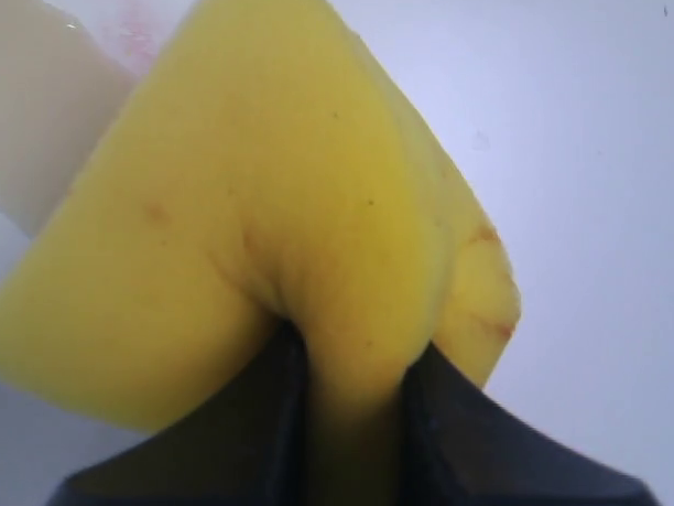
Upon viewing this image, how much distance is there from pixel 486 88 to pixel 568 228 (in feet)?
0.23

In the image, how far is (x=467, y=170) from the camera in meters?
0.23

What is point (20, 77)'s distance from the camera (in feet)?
0.62

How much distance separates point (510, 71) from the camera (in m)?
0.23

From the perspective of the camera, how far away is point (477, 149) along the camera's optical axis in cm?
22.8

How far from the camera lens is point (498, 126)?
0.23 meters

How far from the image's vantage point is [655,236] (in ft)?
0.81

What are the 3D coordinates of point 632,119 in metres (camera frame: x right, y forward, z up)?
(0.133, 0.243, 0.060)

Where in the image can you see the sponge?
(254, 206)

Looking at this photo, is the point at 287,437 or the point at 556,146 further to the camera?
the point at 556,146

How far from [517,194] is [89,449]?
7.60 inches

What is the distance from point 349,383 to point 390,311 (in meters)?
0.01

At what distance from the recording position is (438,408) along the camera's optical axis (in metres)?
0.08

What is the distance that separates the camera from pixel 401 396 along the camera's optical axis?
0.10 m

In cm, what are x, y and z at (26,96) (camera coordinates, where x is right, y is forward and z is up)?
(-10.9, 19.1, 5.5)

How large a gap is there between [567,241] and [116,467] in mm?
217

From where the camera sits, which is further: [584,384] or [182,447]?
[584,384]
